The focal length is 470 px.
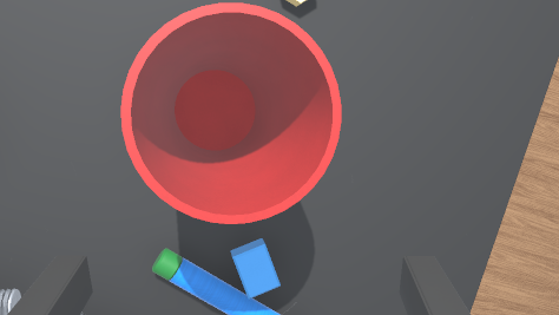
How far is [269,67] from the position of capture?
0.657 ft

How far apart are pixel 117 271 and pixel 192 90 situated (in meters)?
0.108

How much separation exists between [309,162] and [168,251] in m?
0.122

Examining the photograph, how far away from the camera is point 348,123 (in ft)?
0.897

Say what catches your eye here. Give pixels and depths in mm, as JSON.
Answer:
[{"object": "cup", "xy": [230, 113], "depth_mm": 256}, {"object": "marker", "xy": [234, 302], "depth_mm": 258}, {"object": "block", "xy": [255, 268], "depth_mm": 258}]

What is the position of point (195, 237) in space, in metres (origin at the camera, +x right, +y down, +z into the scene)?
(-0.047, 0.045, 0.264)

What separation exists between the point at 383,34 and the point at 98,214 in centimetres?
18.8

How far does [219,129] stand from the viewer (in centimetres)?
25.6

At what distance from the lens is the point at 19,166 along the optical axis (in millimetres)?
242

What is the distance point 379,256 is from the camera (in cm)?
28.7

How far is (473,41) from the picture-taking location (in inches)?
11.13

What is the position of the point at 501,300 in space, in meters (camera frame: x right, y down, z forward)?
(0.602, 0.387, 1.301)

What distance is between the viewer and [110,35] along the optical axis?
0.798ft

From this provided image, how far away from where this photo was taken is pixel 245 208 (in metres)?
0.161
